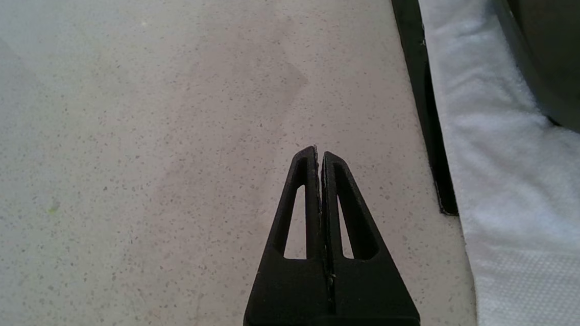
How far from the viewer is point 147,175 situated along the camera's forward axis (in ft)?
0.93

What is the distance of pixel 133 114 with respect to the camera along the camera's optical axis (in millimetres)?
324

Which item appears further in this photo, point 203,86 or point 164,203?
point 203,86

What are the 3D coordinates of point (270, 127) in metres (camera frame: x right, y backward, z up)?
(-0.018, -0.316, 0.034)

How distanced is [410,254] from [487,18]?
1.001 feet

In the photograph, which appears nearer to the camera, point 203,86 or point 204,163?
point 204,163

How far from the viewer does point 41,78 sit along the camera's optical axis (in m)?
0.35

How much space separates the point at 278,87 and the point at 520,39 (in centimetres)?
22.2

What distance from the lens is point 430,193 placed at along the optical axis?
0.28 metres

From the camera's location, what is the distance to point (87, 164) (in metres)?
0.29

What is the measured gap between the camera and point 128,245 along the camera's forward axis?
25.1cm

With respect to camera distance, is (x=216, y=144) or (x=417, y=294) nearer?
(x=417, y=294)

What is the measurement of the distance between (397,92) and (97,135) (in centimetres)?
29.7

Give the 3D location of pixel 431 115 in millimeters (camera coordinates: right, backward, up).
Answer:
(137, -325, 46)

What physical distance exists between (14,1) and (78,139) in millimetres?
284

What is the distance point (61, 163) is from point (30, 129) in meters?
0.06

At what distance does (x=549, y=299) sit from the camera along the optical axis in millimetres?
234

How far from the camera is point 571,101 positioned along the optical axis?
0.27 metres

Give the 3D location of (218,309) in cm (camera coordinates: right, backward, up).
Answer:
(-5.0, -22.7, -10.3)

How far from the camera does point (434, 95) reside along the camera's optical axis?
338 millimetres

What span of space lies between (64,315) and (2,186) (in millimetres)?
137
